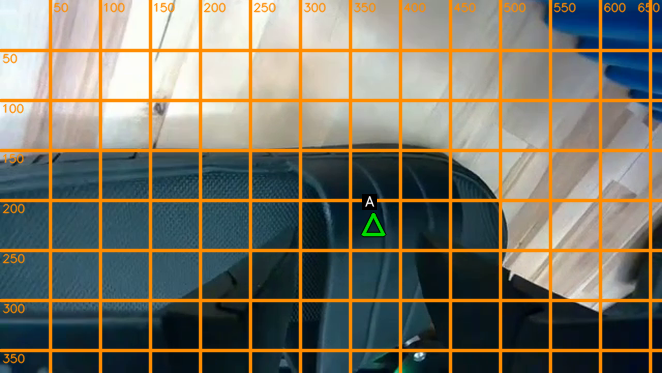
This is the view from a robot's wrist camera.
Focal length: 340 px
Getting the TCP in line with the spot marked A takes 0.4 centimeters to the right and 0.2 centimeters up.
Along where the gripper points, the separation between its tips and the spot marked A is 1.2 centimeters.
